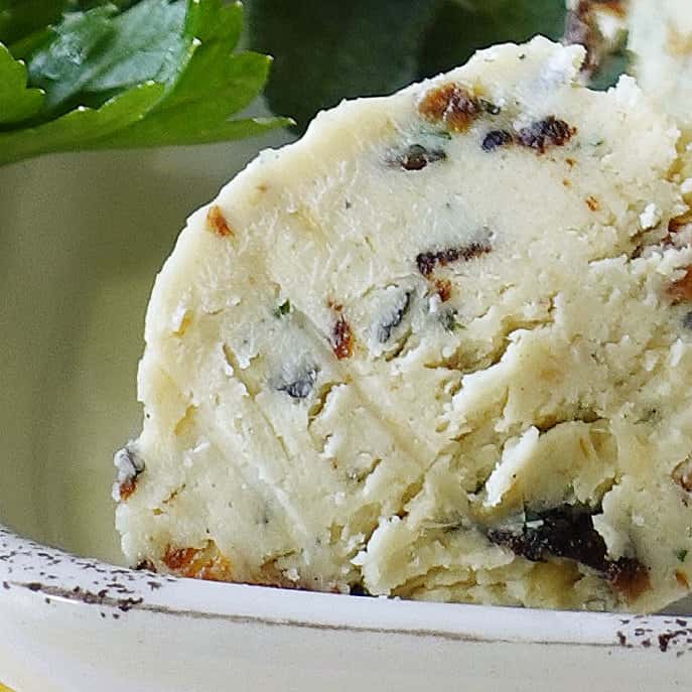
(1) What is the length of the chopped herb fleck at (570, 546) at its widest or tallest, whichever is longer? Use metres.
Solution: about 0.010 meters
